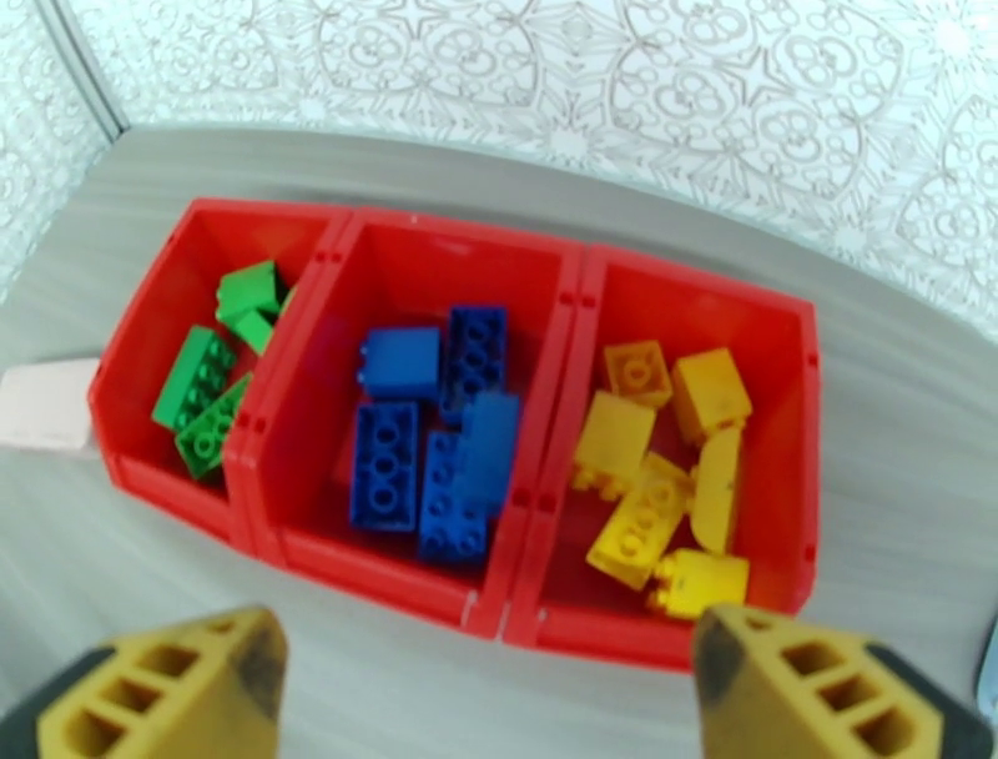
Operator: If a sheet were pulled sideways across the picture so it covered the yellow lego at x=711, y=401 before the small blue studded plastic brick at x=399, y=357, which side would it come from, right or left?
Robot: Right.
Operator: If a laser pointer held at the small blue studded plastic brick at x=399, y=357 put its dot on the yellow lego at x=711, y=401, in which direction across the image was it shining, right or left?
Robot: Right.
